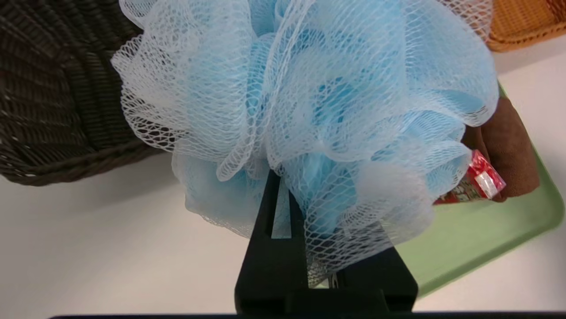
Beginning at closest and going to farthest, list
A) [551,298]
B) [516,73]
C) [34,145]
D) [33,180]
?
[33,180] → [34,145] → [551,298] → [516,73]

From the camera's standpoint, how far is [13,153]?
0.216 metres

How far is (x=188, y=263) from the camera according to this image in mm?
310

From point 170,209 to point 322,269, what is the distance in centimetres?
25.7

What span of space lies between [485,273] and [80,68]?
0.557 meters

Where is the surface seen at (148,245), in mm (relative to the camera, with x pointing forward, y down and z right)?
(308, 91, -145)

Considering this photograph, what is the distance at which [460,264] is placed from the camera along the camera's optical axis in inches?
13.98

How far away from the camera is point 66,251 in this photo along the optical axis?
0.967 feet

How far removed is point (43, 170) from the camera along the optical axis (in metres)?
0.216

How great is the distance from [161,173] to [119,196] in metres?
0.051

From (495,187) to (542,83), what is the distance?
301 millimetres

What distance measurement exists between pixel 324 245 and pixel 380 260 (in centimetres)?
2.1

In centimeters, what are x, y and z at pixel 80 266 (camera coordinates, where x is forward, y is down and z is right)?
(29.3, 11.0, -21.0)

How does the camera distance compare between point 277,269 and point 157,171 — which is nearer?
point 277,269

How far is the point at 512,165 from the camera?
0.335 meters

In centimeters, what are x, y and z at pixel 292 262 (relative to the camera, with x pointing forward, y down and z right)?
(9.3, 3.3, 0.3)

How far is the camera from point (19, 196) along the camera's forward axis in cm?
30.0

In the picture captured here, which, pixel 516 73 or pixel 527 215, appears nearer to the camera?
pixel 527 215

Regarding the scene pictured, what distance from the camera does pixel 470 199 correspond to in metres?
0.304

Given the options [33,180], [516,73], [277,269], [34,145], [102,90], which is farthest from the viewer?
[516,73]

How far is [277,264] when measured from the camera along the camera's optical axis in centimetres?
9.3

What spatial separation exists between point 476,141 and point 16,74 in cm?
48.9

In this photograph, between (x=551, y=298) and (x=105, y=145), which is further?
(x=551, y=298)
